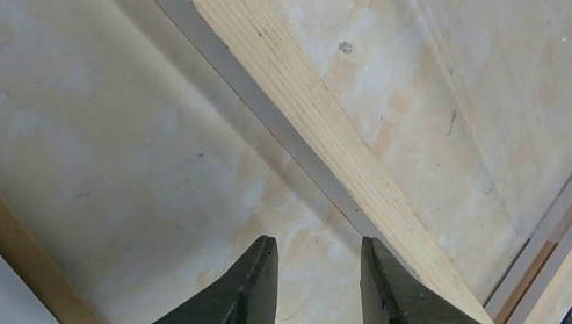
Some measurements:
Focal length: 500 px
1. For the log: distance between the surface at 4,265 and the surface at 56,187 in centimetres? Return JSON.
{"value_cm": 2.1}
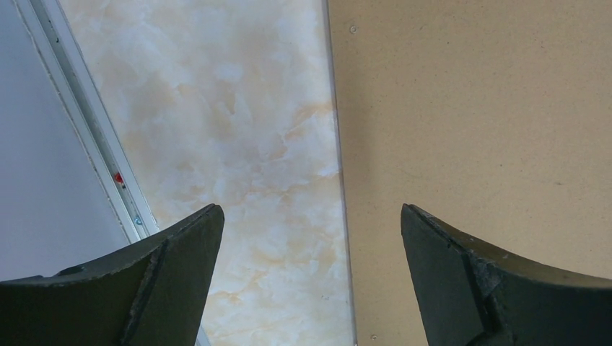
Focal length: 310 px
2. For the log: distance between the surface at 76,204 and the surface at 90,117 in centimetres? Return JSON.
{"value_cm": 7.1}
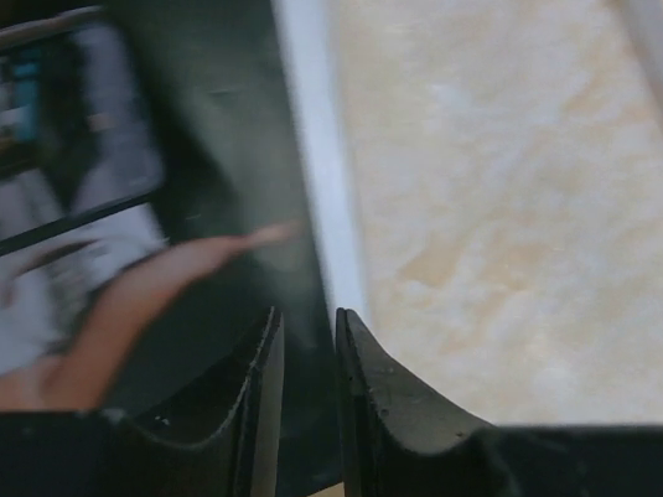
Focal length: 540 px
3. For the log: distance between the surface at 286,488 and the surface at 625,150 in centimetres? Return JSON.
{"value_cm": 25.3}
